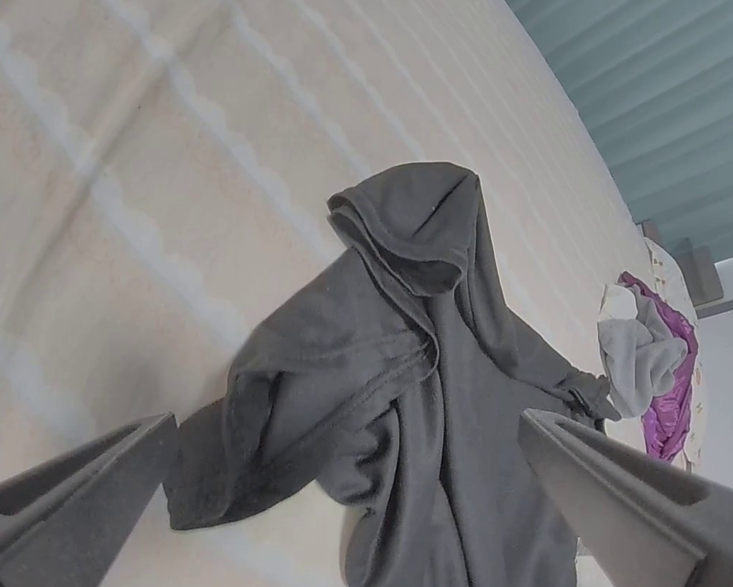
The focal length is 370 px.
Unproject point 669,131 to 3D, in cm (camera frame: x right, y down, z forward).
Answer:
(125.8, -61.3, 118.5)

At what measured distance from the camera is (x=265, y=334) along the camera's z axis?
17.8 cm

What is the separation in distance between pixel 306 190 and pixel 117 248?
0.116 metres

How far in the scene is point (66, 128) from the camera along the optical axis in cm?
13.0

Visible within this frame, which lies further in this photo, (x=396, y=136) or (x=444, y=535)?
(x=396, y=136)

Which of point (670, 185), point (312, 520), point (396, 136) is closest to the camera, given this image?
point (312, 520)

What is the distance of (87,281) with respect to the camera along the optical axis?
0.132 m

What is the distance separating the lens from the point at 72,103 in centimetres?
13.2

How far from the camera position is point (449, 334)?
0.813 ft

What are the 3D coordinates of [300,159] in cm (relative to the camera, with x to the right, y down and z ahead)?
(-4.2, -8.4, 22.2)

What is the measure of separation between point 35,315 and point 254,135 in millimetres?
150

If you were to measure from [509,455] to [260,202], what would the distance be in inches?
11.08

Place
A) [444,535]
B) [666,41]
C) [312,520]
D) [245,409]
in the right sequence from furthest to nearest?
[666,41] → [444,535] → [312,520] → [245,409]

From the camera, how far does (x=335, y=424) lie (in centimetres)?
18.5

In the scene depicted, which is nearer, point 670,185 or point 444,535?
point 444,535

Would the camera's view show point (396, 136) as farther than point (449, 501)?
Yes

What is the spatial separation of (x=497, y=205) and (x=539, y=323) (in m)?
0.139

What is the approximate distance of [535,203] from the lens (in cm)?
48.1

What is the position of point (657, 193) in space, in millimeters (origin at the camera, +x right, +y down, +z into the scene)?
(1319, -405, 1391)

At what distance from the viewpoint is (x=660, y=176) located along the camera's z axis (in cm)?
133.1

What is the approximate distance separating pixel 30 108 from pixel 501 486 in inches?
15.52

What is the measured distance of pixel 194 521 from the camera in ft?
0.423

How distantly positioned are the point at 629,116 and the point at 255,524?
1.752 m
